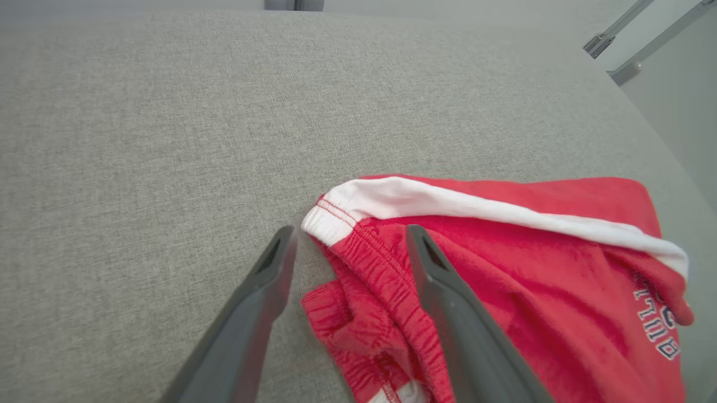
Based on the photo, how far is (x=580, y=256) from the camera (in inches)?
5.91

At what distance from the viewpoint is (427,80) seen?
258mm

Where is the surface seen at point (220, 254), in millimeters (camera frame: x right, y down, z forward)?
(-69, 30, 138)

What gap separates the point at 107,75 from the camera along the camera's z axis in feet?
0.563

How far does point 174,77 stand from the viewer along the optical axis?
0.183 metres

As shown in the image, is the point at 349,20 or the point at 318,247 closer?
the point at 318,247

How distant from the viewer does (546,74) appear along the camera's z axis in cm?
31.4

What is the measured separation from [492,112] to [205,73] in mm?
245

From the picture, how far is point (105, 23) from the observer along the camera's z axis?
199mm

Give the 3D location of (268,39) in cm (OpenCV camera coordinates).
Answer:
(-7.5, -13.0, 23.0)

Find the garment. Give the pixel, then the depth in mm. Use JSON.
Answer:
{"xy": [532, 268], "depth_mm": 142}

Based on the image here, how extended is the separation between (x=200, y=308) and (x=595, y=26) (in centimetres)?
118.5

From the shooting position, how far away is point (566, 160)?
26.1 centimetres

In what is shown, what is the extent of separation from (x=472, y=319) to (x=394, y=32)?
30.5cm

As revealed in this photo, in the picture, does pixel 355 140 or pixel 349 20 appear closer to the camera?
pixel 355 140

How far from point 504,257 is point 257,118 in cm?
16.9

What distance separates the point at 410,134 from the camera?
0.215 metres

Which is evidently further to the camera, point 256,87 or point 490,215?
point 256,87
